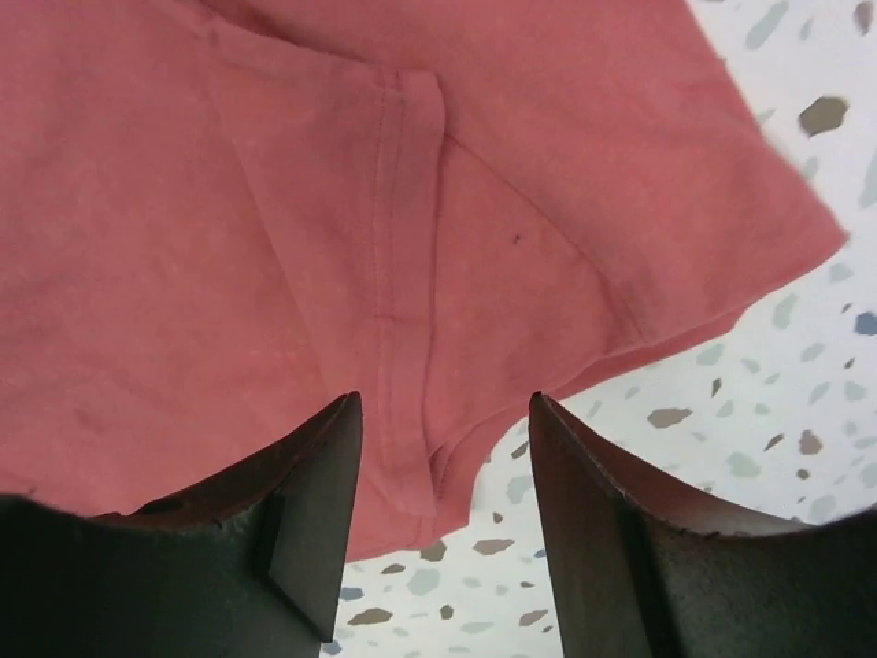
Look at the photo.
Ignoring sideways offset, the pink cloth at 452,209 is ahead of the fingertips along the gripper's pointing direction by 0.090 m.
